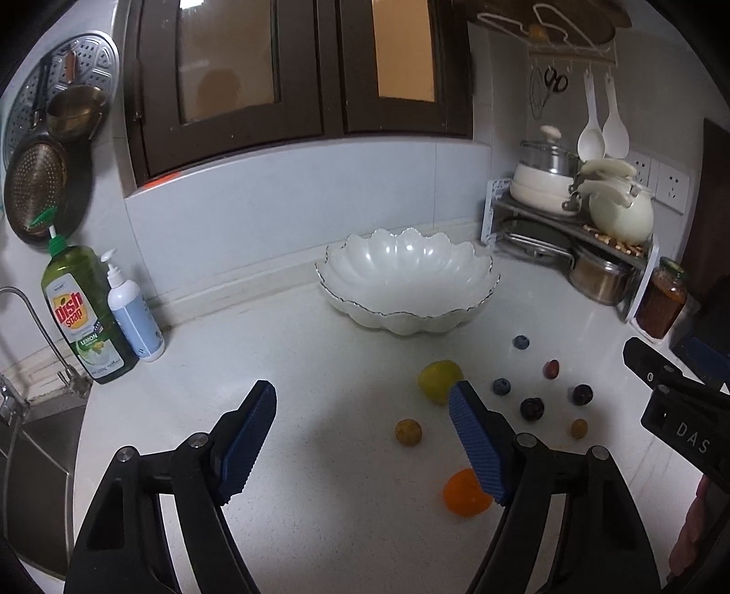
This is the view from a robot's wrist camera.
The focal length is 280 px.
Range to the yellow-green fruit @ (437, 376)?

28.1 centimetres

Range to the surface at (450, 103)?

52.2 centimetres

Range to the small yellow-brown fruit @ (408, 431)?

25.3 centimetres

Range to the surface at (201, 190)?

36.6 centimetres

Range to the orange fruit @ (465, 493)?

18.3 centimetres

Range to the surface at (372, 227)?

54.7 centimetres

